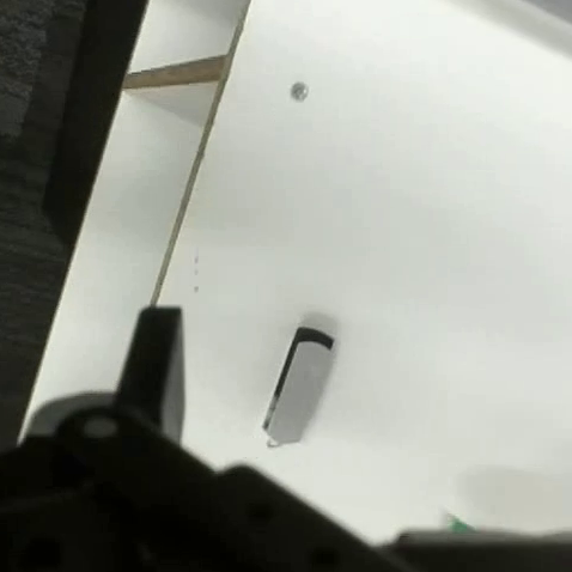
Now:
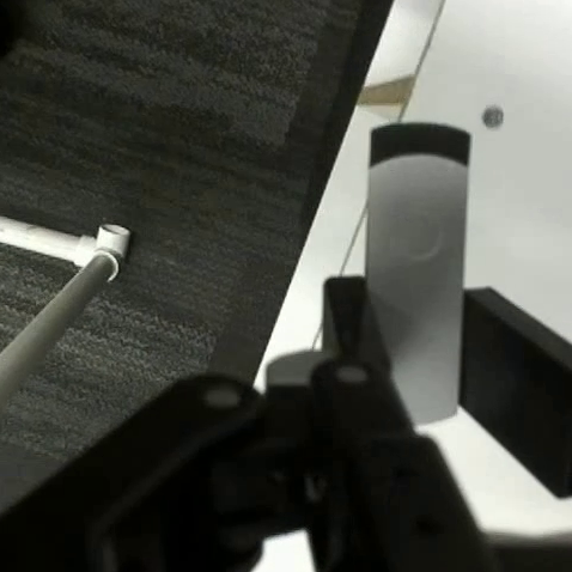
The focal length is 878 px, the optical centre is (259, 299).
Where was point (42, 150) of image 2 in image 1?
out of view
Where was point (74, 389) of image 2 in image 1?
out of view
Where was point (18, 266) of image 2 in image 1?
out of view
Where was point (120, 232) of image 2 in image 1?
out of view
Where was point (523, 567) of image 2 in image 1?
on the gripper
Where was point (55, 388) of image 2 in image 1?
out of view
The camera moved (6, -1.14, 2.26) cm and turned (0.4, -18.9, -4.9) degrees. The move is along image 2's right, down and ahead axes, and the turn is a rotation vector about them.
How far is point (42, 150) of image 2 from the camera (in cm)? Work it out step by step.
Same point in image 1: out of view, so can't triangulate
Depth ≈ 113.6 cm
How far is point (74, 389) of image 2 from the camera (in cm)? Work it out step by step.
Same point in image 1: out of view, so can't triangulate
Depth ≈ 120.6 cm
